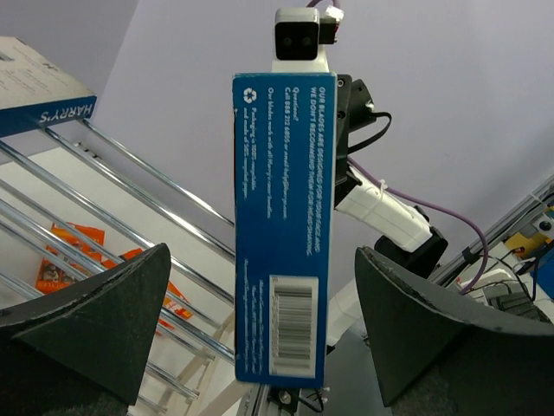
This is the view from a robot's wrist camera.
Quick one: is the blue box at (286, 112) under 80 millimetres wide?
yes
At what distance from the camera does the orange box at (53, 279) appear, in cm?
approximately 59.4 centimetres
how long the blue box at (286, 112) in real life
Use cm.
approximately 11.1 centimetres
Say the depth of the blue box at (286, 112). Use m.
approximately 0.110 metres
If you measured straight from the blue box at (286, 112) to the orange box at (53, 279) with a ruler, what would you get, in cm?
approximately 64.2 centimetres
